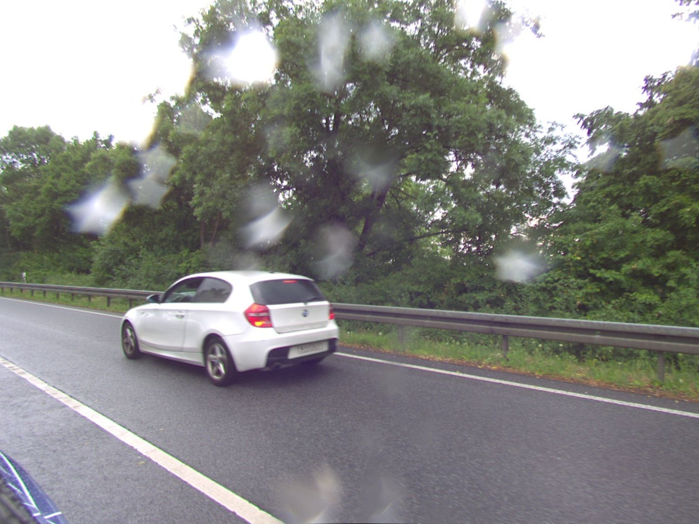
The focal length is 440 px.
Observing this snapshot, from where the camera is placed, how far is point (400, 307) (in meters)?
4.98

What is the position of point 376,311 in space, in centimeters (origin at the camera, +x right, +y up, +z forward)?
(29, -51, 459)

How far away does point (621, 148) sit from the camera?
30.0 feet

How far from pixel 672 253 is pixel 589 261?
1.41 meters

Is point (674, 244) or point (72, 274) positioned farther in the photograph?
point (72, 274)

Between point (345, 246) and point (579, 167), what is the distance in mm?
6727

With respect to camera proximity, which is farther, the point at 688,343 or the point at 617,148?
the point at 617,148

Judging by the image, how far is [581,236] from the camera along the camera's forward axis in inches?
364

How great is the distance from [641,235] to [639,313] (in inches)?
69.6

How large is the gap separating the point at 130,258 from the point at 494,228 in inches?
720

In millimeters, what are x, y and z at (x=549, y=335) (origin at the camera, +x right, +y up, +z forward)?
(2802, -996, 6022)

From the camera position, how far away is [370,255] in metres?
14.0

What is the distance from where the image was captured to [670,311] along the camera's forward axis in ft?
24.7

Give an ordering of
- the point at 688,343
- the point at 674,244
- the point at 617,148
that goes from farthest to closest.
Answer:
the point at 617,148, the point at 674,244, the point at 688,343

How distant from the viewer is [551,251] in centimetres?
1064

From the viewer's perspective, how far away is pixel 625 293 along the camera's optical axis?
8.27m

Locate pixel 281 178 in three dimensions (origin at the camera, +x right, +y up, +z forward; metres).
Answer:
(-2.22, 2.68, 14.39)

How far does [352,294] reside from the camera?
457 centimetres

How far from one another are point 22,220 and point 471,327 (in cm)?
3769

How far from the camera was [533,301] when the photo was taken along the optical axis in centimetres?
892

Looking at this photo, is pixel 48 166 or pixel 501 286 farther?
pixel 48 166

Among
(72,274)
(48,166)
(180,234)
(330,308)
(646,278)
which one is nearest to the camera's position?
(330,308)

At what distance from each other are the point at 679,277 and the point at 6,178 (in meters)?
41.5
